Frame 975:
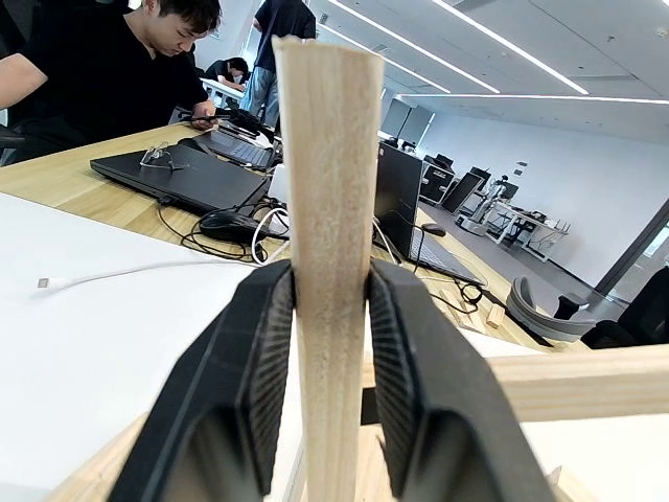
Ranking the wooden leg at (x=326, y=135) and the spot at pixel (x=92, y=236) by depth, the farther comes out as the spot at pixel (x=92, y=236).
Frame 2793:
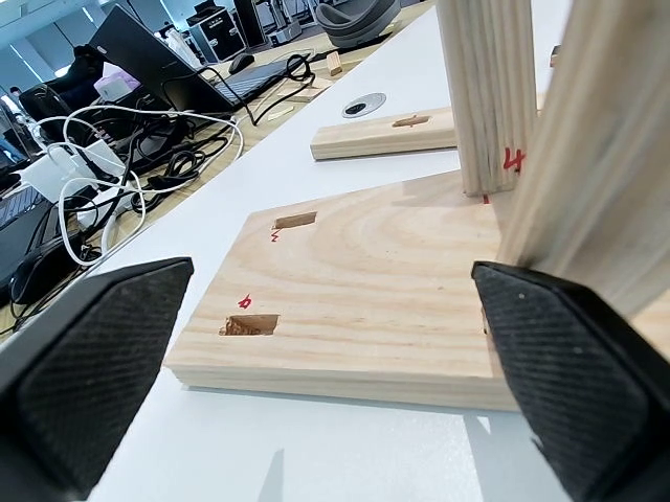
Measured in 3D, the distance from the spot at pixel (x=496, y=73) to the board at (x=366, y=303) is 12.5 cm.
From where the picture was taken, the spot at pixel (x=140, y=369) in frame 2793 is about 7.0 cm away.
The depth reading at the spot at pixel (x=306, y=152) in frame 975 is 7.8 cm.
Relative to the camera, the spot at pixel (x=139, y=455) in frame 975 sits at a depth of 4.7 cm.
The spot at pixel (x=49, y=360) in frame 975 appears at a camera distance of 25.1 cm.
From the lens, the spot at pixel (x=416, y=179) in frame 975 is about 75.3 cm away.
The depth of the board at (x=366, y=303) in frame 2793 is 15.5 cm.
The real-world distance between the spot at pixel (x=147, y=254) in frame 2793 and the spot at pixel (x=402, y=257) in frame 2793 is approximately 29.9 cm.
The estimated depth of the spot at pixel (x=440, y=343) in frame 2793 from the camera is 12.8 cm.
